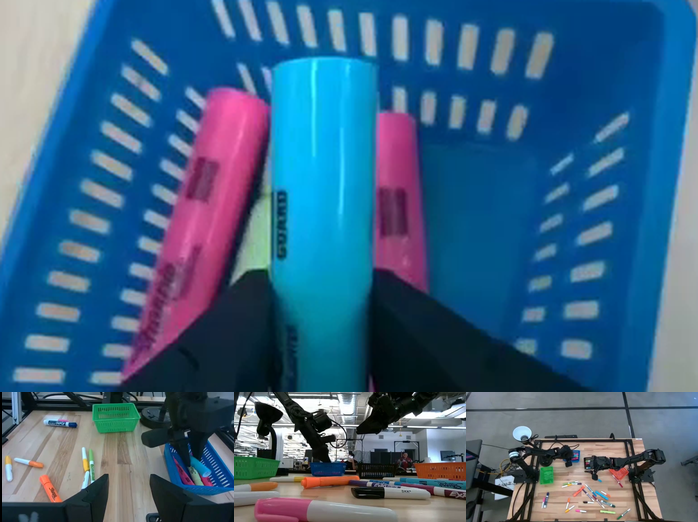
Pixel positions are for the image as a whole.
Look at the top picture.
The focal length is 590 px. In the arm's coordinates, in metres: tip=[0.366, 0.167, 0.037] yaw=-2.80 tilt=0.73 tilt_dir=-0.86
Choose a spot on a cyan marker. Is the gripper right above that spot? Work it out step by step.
Cyan marker: pixel (317, 229)
Going straight down, the gripper lands at: (322, 300)
Error right in the image ≈ 0.005 m
Error up in the image ≈ 0.008 m
Image right, in the arm's axes = (cos(yaw), sin(yaw)) = (cos(-2.80), sin(-2.80)) = (-0.942, -0.335)
Image up, in the arm's axes = (-sin(yaw), cos(yaw)) = (0.335, -0.942)
Move = error right * image right + error up * image up = 0.005 * (-0.942, -0.335) + 0.008 * (0.335, -0.942) = (-0.002, -0.009) m
New position = tip + move = (0.366, 0.167) + (-0.002, -0.009) = (0.364, 0.158) m
Distance to move = sqrt((-0.002)^2 + (-0.009)^2) = 0.009 m
Lined up (within 0.02 m)? 0.009 < 0.02, so yes
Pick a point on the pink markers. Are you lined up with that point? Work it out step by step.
Pink markers: pixel (192, 229)
Going straight down, the gripper lands at: (322, 300)
Error right in the image ≈ -0.038 m
Error up in the image ≈ 0.023 m
Image right, in the arm's axes = (cos(yaw), sin(yaw)) = (cos(-2.80), sin(-2.80)) = (-0.942, -0.335)
Image up, in the arm's axes = (-sin(yaw), cos(yaw)) = (0.335, -0.942)
Move = error right * image right + error up * image up = -0.038 * (-0.942, -0.335) + 0.023 * (0.335, -0.942) = (0.044, -0.009) m
New position = tip + move = (0.366, 0.167) + (0.044, -0.009) = (0.410, 0.158) m
Distance to move = sqrt(0.044^2 + (-0.009)^2) = 0.045 m
Lined up (within 0.02 m)? 0.045 >= 0.02, so no
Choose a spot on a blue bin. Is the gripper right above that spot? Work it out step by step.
Blue bin: pixel (589, 103)
Going straight down, the gripper lands at: (322, 300)
Error right in the image ≈ 0.053 m
Error up in the image ≈ 0.039 m
Image right, in the arm's axes = (cos(yaw), sin(yaw)) = (cos(-2.80), sin(-2.80)) = (-0.942, -0.335)
Image up, in the arm's axes = (-sin(yaw), cos(yaw)) = (0.335, -0.942)
Move = error right * image right + error up * image up = 0.053 * (-0.942, -0.335) + 0.039 * (0.335, -0.942) = (-0.037, -0.054) m
New position = tip + move = (0.366, 0.167) + (-0.037, -0.054) = (0.329, 0.113) m
Distance to move = sqrt((-0.037)^2 + (-0.054)^2) = 0.065 m
Lined up (within 0.02 m)? 0.065 >= 0.02, so no
